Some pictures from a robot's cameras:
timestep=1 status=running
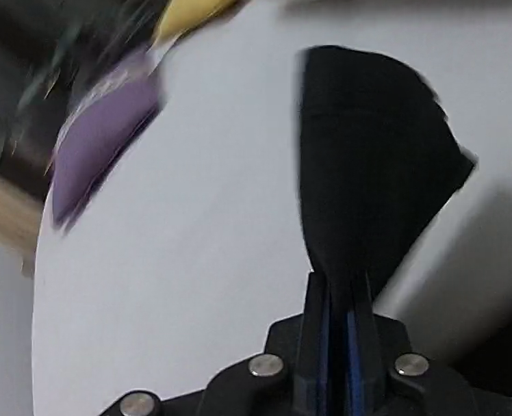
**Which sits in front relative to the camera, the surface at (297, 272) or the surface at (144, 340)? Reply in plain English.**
Looks like the surface at (297, 272).

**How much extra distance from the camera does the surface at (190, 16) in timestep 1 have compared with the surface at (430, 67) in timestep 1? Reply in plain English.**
Around 59.6 cm deeper.

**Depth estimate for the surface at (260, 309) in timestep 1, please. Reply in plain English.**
The camera is 41.6 cm from the surface at (260, 309) in timestep 1.

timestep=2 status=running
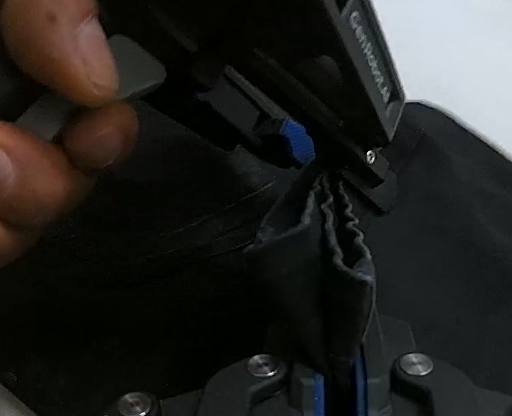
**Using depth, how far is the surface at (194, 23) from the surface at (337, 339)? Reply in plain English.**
Just about 7.9 cm.

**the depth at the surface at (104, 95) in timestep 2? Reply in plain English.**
Roughly 8.4 cm.

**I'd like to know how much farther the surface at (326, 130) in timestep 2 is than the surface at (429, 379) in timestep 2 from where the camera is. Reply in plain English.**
Roughly 3.2 cm farther from the camera.

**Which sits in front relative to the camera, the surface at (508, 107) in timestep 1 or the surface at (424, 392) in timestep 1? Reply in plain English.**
The surface at (424, 392) in timestep 1, by the look of it.

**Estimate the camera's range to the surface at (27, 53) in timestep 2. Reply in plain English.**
I'd estimate 7.5 cm.

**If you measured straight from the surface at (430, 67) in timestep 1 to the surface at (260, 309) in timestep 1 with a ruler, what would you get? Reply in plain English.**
roughly 31.2 cm

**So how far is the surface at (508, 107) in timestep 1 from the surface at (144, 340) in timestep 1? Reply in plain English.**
It's about 51.5 cm.

